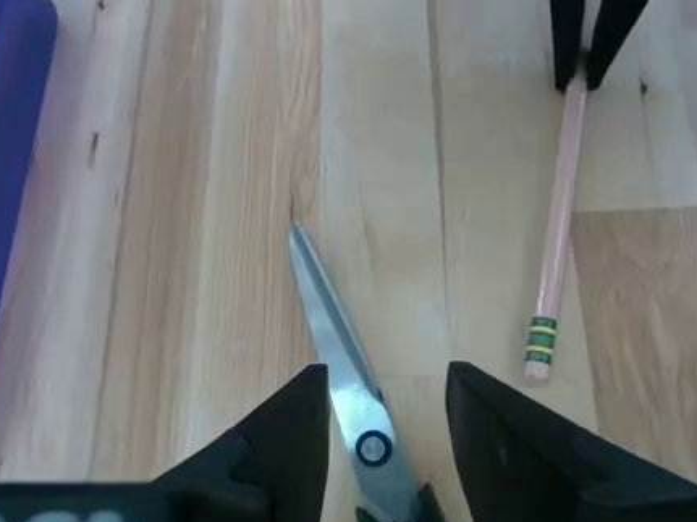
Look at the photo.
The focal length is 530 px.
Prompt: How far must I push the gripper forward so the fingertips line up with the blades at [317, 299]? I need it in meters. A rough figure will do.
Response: 0.07 meters.

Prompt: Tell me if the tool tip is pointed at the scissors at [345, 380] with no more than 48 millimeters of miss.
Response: Yes.

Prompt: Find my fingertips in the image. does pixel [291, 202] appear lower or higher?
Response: Higher.

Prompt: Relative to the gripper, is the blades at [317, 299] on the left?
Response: Yes.

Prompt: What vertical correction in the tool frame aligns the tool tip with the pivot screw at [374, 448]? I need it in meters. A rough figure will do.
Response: 0.04 meters down.

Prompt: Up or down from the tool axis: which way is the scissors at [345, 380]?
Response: Down.

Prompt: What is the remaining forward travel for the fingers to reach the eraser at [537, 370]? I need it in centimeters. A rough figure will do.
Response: 5 centimeters.

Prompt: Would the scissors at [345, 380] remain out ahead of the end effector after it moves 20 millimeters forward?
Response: Yes.

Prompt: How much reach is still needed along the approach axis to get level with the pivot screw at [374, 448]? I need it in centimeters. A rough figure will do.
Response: 4 centimeters.

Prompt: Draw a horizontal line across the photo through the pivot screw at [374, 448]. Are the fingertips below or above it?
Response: Above.

